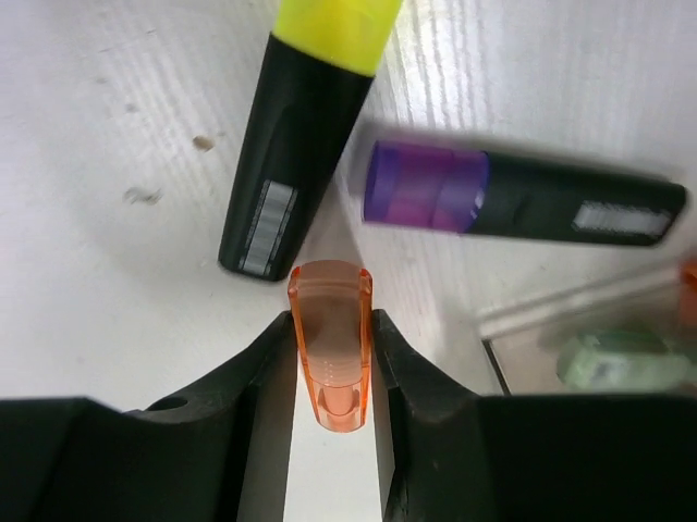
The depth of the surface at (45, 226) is one hundred thirty-eight millimetres.
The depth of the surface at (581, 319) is one hundred seventy-eight millimetres.
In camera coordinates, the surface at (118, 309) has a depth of one hundred sixty millimetres.
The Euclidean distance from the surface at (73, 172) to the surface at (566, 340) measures one hundred ninety-six millimetres.
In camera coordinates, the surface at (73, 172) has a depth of one hundred twenty-eight millimetres.
